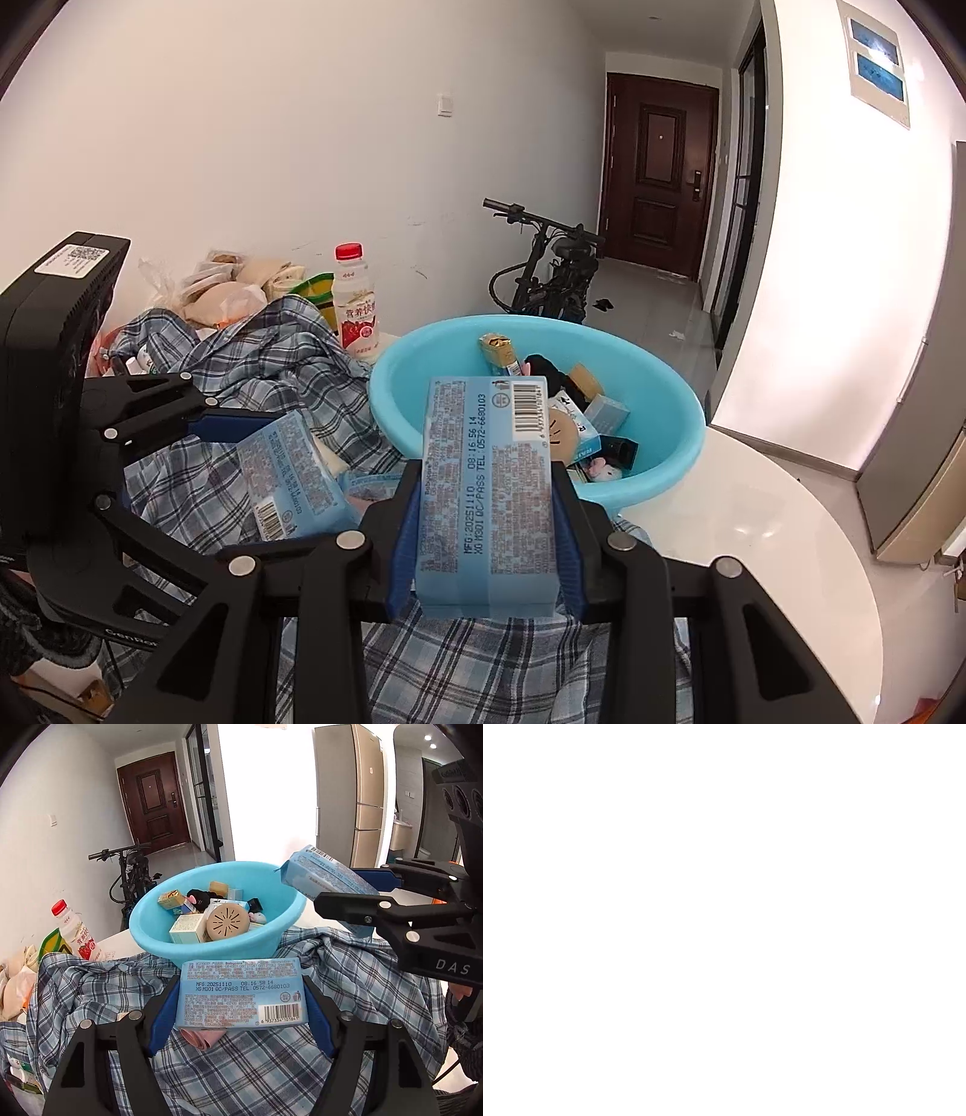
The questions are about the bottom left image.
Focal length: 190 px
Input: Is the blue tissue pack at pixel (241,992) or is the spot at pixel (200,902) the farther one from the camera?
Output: The spot at pixel (200,902).
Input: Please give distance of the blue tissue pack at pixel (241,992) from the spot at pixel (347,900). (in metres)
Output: 0.075 m.
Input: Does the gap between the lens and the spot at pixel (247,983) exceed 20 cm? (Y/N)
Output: N.
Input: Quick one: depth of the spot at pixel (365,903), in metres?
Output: 0.083 m.
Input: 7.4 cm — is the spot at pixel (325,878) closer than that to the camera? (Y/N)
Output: N.
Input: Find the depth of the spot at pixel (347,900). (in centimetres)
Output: 8.8 cm.
